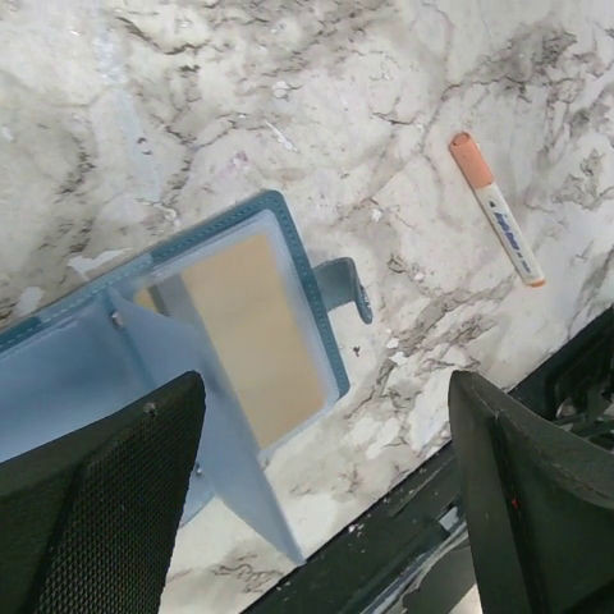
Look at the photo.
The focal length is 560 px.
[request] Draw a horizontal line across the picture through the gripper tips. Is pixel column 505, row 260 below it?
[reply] no
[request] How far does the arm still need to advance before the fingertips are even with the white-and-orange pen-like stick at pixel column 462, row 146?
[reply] approximately 167 mm
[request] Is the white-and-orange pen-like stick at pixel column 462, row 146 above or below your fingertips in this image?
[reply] above
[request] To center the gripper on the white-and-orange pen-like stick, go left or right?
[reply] right
